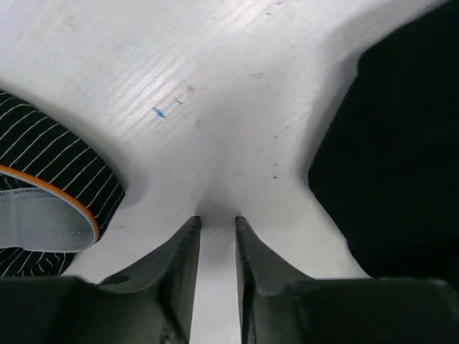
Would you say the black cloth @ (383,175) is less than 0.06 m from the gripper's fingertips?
no
